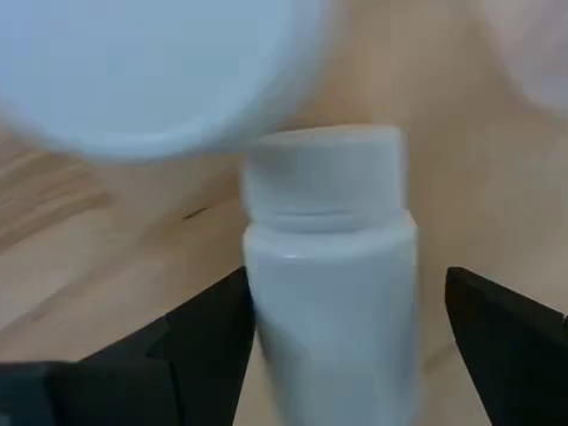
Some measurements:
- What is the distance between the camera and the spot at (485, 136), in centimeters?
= 10.3
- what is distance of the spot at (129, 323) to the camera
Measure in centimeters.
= 12.8
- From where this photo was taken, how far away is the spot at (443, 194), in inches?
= 4.3
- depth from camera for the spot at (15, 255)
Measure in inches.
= 4.8
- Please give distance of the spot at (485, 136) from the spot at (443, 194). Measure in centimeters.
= 2.0
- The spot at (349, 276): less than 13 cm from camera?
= Yes.
